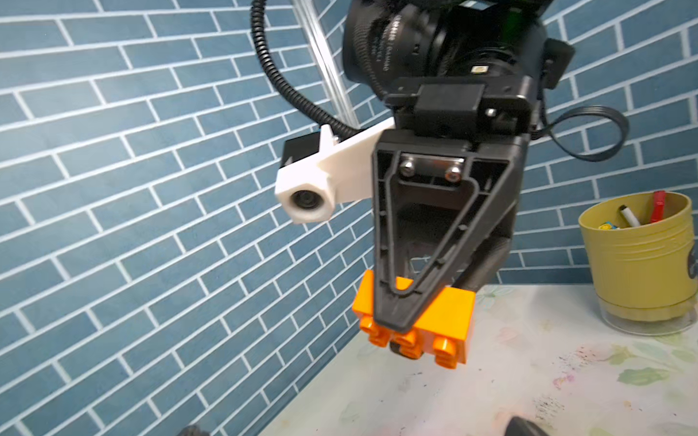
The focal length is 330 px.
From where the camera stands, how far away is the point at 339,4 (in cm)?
75.0

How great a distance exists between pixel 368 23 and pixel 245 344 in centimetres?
56.7

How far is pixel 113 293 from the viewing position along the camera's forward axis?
498mm

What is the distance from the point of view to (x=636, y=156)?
1.642 feet

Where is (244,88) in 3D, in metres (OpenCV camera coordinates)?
(-0.213, -0.244, 0.693)

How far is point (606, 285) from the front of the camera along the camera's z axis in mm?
437

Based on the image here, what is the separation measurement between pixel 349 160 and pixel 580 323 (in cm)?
50.6

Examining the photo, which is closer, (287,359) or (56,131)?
(56,131)

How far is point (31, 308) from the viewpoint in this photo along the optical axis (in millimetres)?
441

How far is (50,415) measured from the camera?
0.434 meters

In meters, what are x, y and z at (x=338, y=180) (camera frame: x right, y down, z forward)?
(-0.006, -0.020, 0.197)

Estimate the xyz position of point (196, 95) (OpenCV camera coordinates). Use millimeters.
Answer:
(-280, -208, 626)

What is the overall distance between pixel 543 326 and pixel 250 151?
0.617 meters

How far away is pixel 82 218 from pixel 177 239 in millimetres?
128

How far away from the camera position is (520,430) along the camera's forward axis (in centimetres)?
7.8

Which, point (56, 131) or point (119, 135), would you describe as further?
point (119, 135)

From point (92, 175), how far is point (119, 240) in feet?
0.321

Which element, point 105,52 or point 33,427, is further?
point 105,52

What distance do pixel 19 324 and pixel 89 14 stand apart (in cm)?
43.9

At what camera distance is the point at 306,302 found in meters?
0.707

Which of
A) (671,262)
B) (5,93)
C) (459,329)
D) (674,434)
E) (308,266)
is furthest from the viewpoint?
(308,266)

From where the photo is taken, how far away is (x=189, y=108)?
0.615 meters

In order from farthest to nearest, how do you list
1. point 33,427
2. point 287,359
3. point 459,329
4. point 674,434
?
1. point 287,359
2. point 33,427
3. point 674,434
4. point 459,329
